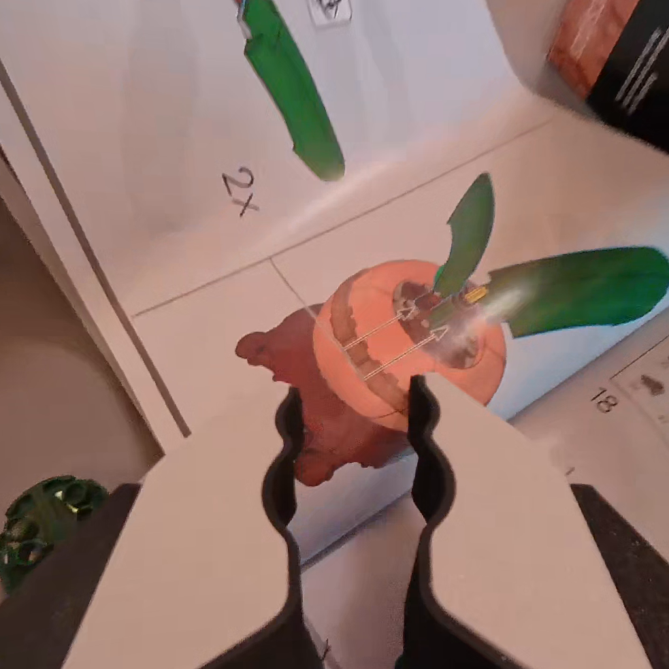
**In terms of distance from the camera, does the point at 9,116 exceed the point at 148,513?
a) Yes b) No**
a) Yes

**In terms of distance from the camera, does the point at 99,586 exceed the point at 117,169?
a) Yes b) No**
b) No

**In terms of distance from the camera, does the point at 661,189 exceed the point at 454,106?
a) Yes b) No**
b) No

**Is the separation between the point at 56,660 and the camera under 1.2 inches?
a) No b) Yes**
a) No

**How far from the point at 56,660 is the point at 148,513?
a) 0.3 inches b) 1.0 inches c) 0.6 inches d) 0.2 inches**
b) 1.0 inches

**If I drew a straight line from the point at 117,169 to the point at 454,106, how long would it be?
a) 4.7 inches b) 8.6 inches c) 1.4 inches d) 2.6 inches**
a) 4.7 inches

**Report the point-to-point distance between the point at 9,116 and the point at 661,189.
a) 7.4 inches b) 4.5 inches**
a) 7.4 inches

